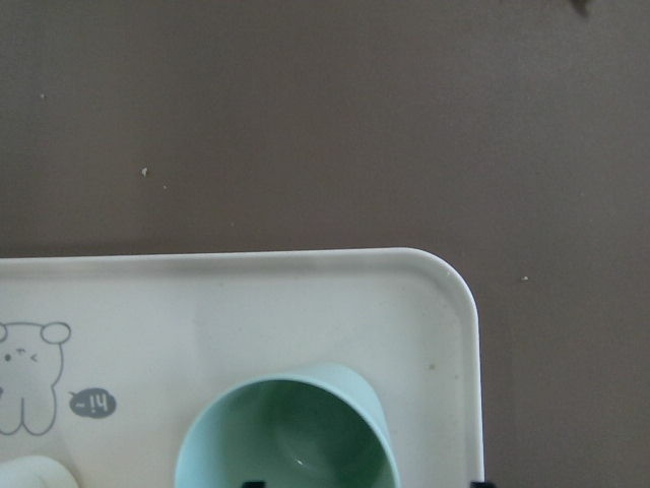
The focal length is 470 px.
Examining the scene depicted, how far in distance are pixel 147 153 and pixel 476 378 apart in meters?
0.21

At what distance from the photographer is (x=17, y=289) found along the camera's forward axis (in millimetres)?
269

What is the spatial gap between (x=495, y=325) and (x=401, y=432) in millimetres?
68

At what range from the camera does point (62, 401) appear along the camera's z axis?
259 millimetres

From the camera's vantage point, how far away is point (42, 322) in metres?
0.27

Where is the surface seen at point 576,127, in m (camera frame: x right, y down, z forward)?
(0.120, -0.055, 0.225)

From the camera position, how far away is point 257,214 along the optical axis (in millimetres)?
249

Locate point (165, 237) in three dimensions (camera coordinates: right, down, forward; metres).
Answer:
(-0.088, -0.003, 0.257)

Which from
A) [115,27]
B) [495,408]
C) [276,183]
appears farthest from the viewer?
[115,27]

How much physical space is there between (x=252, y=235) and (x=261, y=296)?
0.107 feet

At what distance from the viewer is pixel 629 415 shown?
212mm

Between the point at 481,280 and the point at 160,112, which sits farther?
the point at 160,112

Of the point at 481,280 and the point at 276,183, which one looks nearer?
the point at 481,280

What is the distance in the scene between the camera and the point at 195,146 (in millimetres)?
258

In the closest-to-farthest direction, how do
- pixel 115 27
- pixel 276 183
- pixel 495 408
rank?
1. pixel 495 408
2. pixel 276 183
3. pixel 115 27

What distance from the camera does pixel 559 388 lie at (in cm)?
21.8

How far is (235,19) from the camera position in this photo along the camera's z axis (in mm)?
260

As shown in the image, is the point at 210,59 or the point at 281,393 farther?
the point at 210,59

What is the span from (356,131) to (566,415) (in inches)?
6.65

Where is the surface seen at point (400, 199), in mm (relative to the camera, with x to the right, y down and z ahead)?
(37, -22, 237)

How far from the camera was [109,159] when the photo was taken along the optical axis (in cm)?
26.7

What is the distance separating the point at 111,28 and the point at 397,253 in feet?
0.69

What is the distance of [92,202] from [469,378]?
223 millimetres
